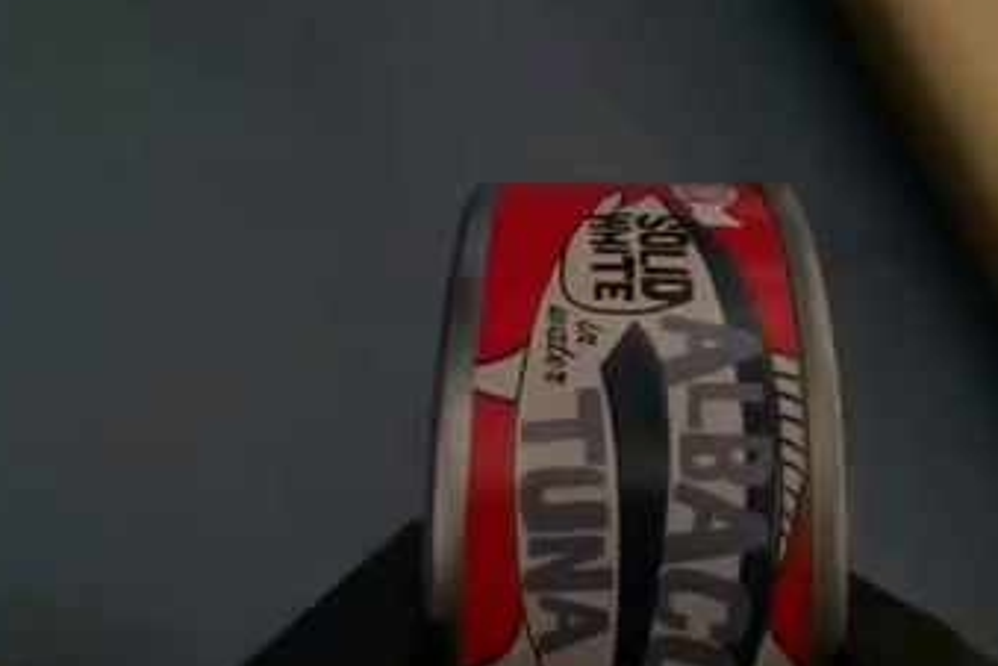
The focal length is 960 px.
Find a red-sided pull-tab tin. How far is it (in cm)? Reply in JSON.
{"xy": [640, 487], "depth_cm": 7.8}
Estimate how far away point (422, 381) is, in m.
0.210
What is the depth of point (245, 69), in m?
0.215
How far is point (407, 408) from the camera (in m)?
0.208
